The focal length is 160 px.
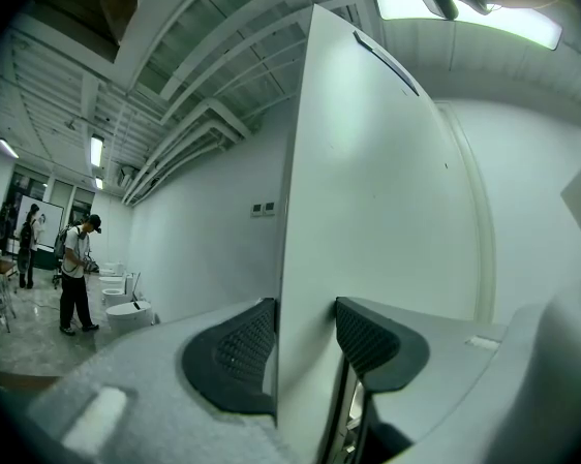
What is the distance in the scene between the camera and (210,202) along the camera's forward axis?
1606 millimetres

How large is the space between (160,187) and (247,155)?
2.08m

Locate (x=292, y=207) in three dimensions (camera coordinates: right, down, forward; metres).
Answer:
(0.001, -0.016, 0.100)

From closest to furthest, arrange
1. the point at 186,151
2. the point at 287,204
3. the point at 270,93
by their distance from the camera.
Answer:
the point at 287,204
the point at 270,93
the point at 186,151

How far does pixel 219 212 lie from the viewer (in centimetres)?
152.5

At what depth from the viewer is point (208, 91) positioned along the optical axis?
3.330ft

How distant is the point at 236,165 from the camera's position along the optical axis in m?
1.50

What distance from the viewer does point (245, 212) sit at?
1384 millimetres

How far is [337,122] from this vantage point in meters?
0.12

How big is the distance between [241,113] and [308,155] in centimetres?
169.6

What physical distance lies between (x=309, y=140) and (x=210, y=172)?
1952mm

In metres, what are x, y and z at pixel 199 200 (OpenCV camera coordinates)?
(-1.086, -0.357, 1.702)

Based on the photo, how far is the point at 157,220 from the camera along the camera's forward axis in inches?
86.08

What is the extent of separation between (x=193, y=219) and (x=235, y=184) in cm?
71.5

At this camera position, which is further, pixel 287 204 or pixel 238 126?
pixel 238 126

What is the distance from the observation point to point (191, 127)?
120.4 cm

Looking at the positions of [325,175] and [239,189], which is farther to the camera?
[239,189]
